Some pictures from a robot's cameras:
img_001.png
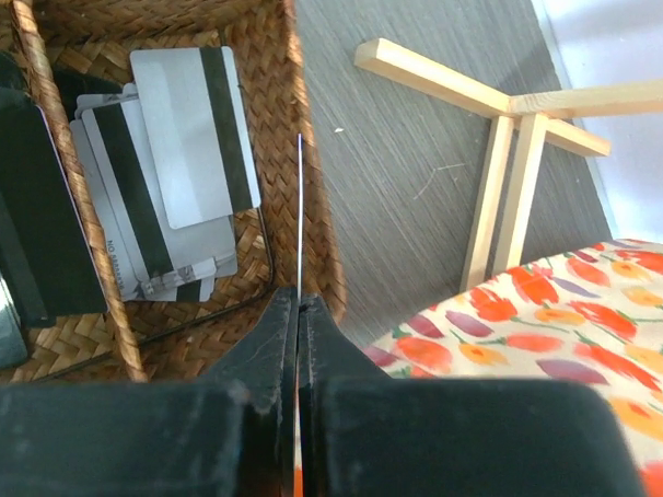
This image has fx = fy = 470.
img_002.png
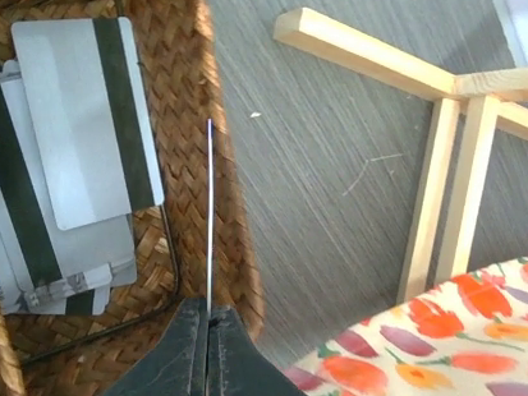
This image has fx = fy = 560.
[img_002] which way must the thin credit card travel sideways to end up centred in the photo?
Right

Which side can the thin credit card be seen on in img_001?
Left

